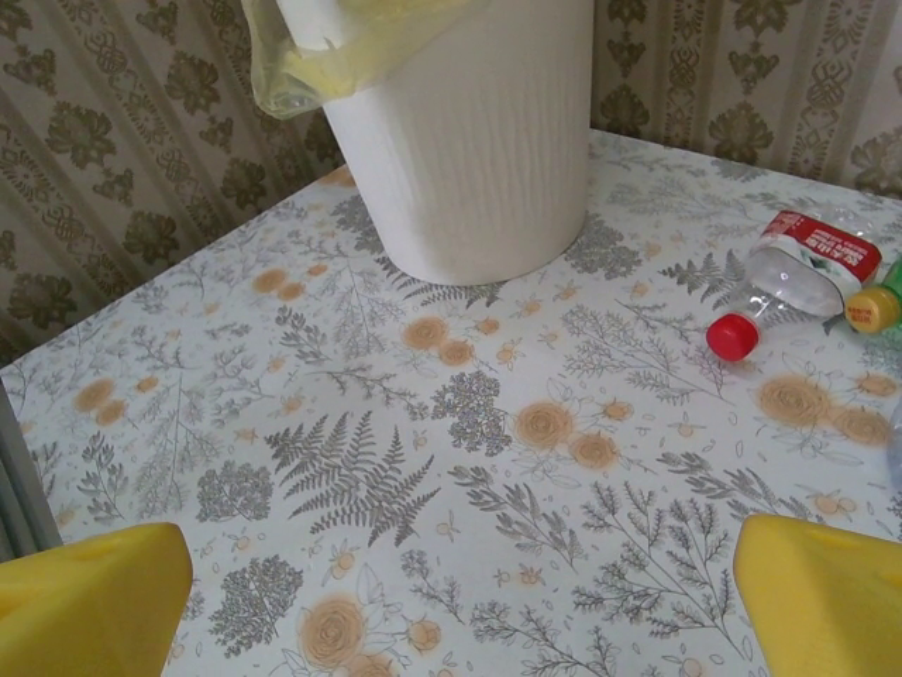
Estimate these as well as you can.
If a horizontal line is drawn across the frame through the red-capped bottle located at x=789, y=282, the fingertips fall below it.
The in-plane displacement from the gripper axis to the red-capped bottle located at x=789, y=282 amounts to 10.0 inches to the right and 2.5 inches down.
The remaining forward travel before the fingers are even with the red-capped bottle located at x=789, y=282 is 12.5 inches.
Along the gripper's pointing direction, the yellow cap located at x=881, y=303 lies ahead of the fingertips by 10.7 inches.
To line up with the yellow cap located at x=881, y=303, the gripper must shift right.
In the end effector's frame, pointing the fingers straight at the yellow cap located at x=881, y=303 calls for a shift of 11.4 inches to the right and 2.5 inches down.
